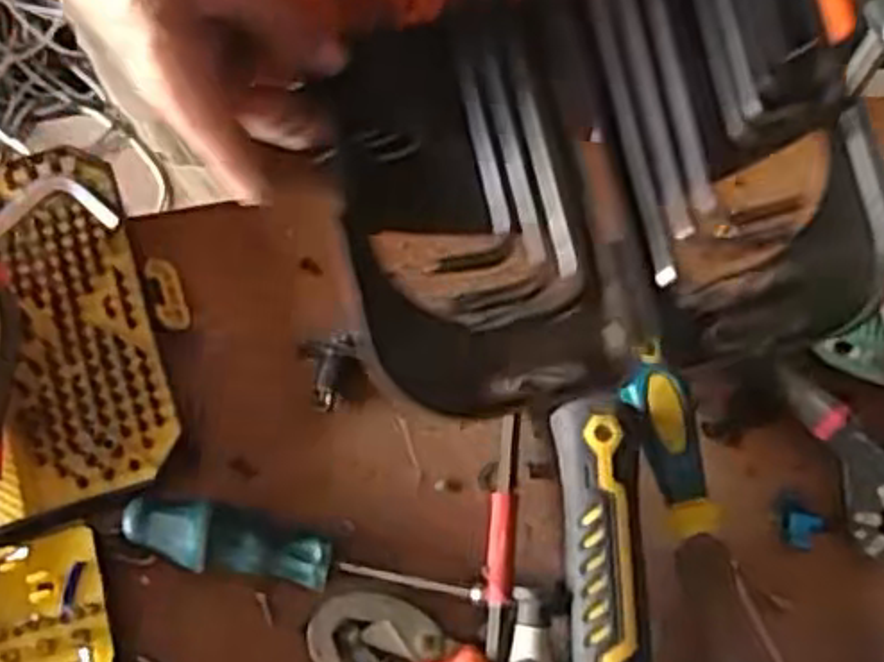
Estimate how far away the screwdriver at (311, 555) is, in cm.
46.1
